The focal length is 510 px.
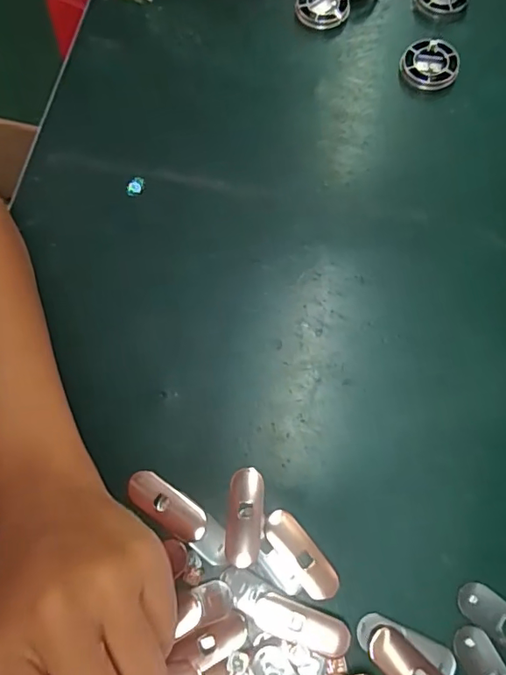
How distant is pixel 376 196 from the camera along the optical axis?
0.332 metres

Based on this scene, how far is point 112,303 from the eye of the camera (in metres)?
0.314

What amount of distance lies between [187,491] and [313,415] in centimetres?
8.3

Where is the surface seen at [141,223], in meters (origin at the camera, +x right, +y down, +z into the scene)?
(-0.074, -0.076, 0.334)

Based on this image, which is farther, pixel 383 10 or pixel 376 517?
pixel 383 10

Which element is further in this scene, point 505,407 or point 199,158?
point 199,158

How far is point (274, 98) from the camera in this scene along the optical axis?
1.179 ft

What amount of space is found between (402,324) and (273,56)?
0.718ft

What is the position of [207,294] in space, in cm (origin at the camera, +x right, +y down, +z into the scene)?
(-2.8, -2.7, 31.7)

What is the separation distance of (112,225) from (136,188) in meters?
0.031

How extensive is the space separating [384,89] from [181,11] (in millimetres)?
164

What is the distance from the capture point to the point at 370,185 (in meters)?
0.336

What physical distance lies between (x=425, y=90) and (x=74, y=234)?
26.3 cm

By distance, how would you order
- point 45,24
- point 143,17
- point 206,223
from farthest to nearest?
1. point 45,24
2. point 143,17
3. point 206,223

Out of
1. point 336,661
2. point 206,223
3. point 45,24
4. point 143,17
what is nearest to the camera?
point 336,661

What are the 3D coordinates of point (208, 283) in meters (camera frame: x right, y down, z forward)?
(-0.028, -0.034, 0.319)

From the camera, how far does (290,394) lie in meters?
0.298

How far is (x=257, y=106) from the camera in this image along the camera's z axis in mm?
358

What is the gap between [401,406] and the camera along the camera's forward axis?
292 mm

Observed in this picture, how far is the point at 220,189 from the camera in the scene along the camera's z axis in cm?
33.8

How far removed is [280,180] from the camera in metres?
0.337

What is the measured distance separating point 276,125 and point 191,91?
6.8 centimetres

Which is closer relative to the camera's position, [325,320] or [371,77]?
[325,320]
